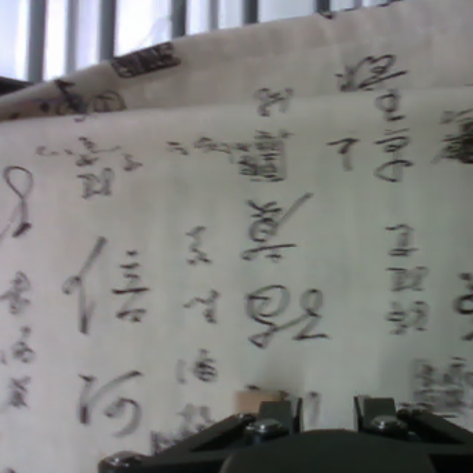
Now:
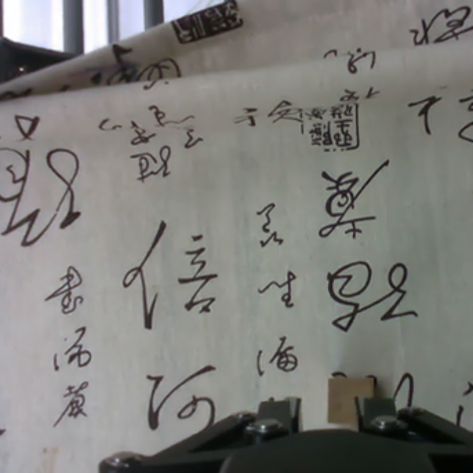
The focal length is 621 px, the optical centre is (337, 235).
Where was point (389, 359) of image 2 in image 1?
[300, 377]
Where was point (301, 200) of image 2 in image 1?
[227, 225]
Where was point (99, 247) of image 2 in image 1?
[46, 257]
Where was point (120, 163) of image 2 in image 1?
[68, 181]
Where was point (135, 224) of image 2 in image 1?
[78, 238]
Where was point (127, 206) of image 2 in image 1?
[72, 221]
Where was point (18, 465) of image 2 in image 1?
out of view
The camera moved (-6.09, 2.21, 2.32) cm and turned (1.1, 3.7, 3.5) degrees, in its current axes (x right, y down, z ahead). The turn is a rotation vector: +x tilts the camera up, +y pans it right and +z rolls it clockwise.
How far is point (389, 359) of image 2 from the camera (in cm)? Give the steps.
In image 1: (300, 377)
Lens distortion: small
Corrected for the turn = (300, 377) rotated by (-1.1, -3.7, -3.5) degrees = (269, 394)
Shift in x = 269 - 389 = -120 px
Pixels from centre = 269 - 337 = -68 px
Depth = (focal length * move right - pixels from centre * move ahead) / shift = (621 * (-6.09) - (-68) * 2.32) / (-120) = (-3781.89 - (-157.76)) / (-120) = -3624.13 / (-120) = 30.2 cm
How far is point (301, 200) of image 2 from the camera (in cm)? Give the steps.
In image 1: (227, 225)
Lens distortion: small
Corrected for the turn = (227, 225) rotated by (-1.1, -3.7, -3.5) degrees = (185, 245)
Shift in x = 185 - 301 = -116 px
Pixels from centre = 185 - 337 = -152 px
Depth = (focal length * move right - pixels from centre * move ahead) / shift = (621 * (-6.09) - (-152) * 2.32) / (-116) = (-3781.89 - (-352.64)) / (-116) = -3429.25 / (-116) = 29.6 cm
